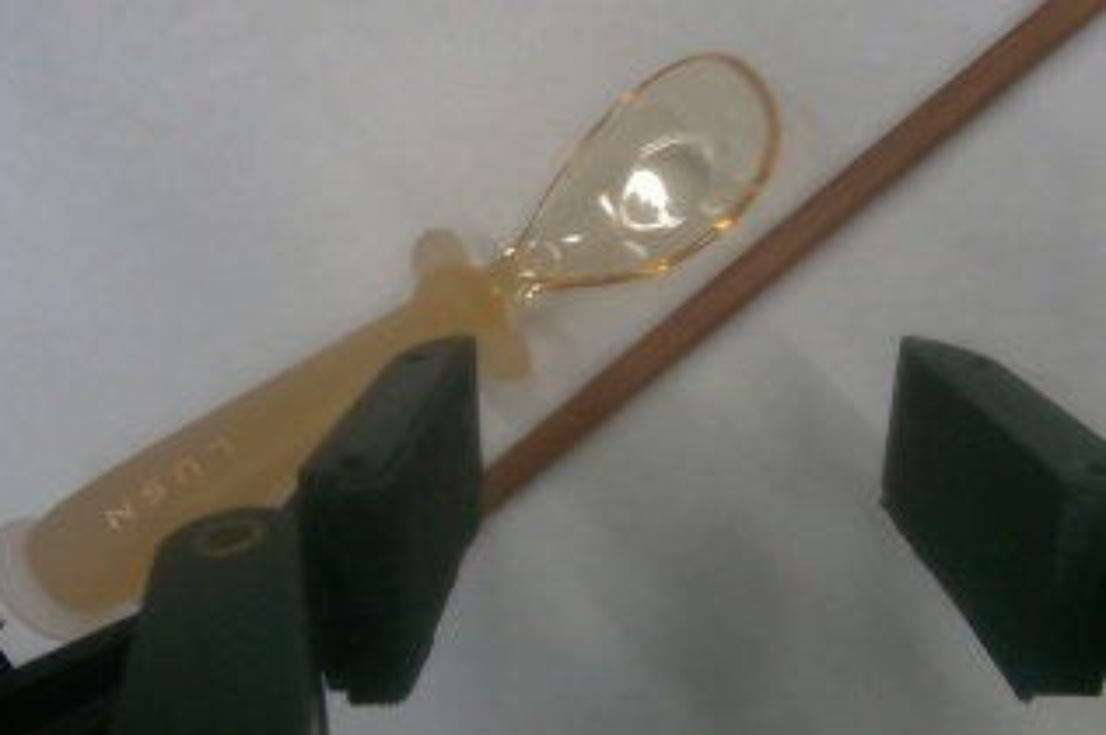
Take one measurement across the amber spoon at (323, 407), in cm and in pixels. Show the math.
Actual size ~ 14.9 cm
Endpoints: (24, 617), (767, 98)
Size in pixels = sqrt((767 - 24)**2 + (617 - 98)**2) = 906 px
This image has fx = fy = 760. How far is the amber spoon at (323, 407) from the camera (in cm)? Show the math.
Distance = focal length * actual size / size in pixels = 760 * 14.9 / 906 = 12.5 cm
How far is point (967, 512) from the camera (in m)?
0.079
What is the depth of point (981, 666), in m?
0.118
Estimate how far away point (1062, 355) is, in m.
0.123
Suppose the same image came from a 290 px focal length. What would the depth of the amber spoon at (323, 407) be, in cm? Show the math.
Distance = focal length * actual size / size in pixels = 290 * 14.9 / 906 = 4.8 cm
